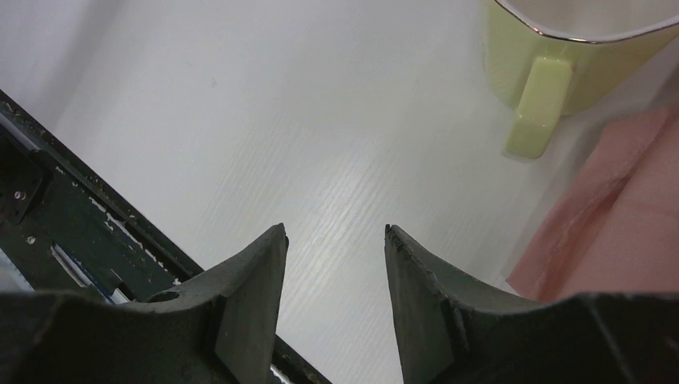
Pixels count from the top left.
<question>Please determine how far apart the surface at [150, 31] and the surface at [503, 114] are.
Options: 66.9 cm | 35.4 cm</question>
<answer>35.4 cm</answer>
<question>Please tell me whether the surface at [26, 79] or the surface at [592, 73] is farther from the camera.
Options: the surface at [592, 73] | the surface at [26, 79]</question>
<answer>the surface at [26, 79]</answer>
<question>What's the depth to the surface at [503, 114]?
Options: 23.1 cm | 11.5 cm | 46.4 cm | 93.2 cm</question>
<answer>23.1 cm</answer>
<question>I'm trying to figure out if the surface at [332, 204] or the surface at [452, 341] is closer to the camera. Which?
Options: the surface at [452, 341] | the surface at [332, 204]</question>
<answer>the surface at [452, 341]</answer>
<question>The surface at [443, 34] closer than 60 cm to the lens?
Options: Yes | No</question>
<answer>Yes</answer>
